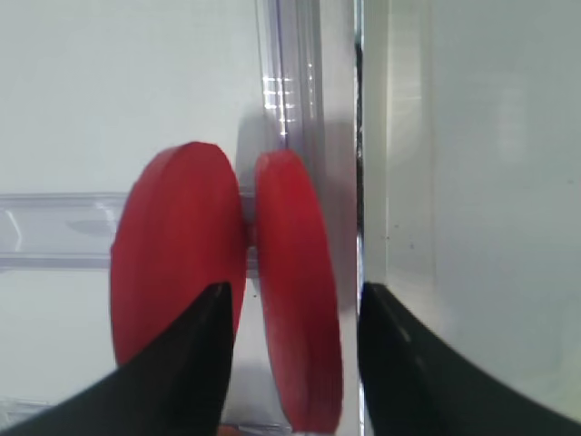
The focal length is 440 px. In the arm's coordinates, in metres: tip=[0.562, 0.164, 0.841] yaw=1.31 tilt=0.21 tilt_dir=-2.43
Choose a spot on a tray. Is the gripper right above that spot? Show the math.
Tray: pixel (259, 352)
Going straight down, the gripper lands at: (295, 300)
Gap right in the image ~ -0.025 m
Gap up in the image ~ -0.061 m
Image right, in the arm's axes = (cos(yaw), sin(yaw)) = (cos(1.31), sin(1.31)) = (0.258, 0.966)
Image up, in the arm's axes = (-sin(yaw), cos(yaw)) = (-0.966, 0.258)
Move = gap right * image right + gap up * image up = -0.025 * (0.258, 0.966) + (-0.061) * (-0.966, 0.258) = (0.052, -0.040) m
Target = tip + move = (0.562, 0.164) + (0.052, -0.040) = (0.614, 0.124) m
Distance to move = sqrt(0.052**2 + (-0.040)**2) = 0.066 m
Lined up (within 0.02 m)? 0.066 >= 0.02, so no
